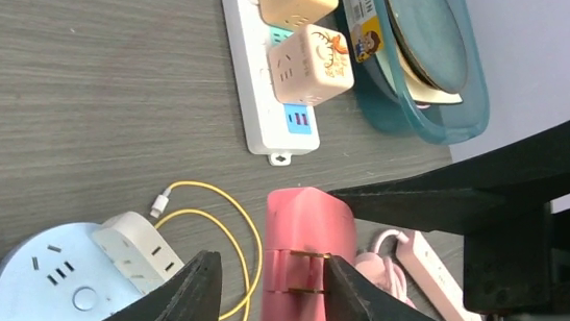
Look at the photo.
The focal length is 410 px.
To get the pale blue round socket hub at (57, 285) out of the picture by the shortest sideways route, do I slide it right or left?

left

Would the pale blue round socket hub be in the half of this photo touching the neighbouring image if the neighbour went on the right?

no

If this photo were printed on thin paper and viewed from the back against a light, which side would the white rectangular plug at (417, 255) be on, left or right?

left

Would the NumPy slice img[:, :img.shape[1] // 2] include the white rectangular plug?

no

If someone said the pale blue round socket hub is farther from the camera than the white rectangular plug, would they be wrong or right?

wrong

